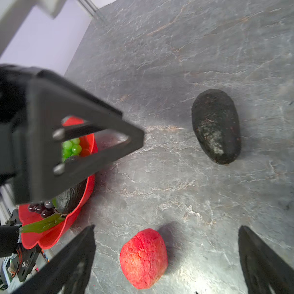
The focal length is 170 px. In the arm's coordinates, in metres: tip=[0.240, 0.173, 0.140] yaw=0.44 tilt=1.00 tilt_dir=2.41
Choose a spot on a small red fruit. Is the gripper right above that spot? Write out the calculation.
Small red fruit: at (144, 258)
Spot straight below the gripper: (220, 227)
Offset right in the image ≈ -0.075 m
Offset up in the image ≈ -0.029 m
Image right, in the arm's axes = (cos(yaw), sin(yaw)) = (cos(0.44), sin(0.44)) = (0.905, 0.426)
Image up, in the arm's axes = (-sin(yaw), cos(yaw)) = (-0.426, 0.905)
Move = offset right × image right + offset up × image up = -0.075 × (0.905, 0.426) + (-0.029) × (-0.426, 0.905) = (-0.056, -0.058) m
New position = tip + move = (0.240, 0.173) + (-0.056, -0.058) = (0.184, 0.115) m
Distance to move = √((-0.056)² + (-0.058)²) = 0.081 m
Lined up (within 0.02 m)? 0.081 ≥ 0.02, so no
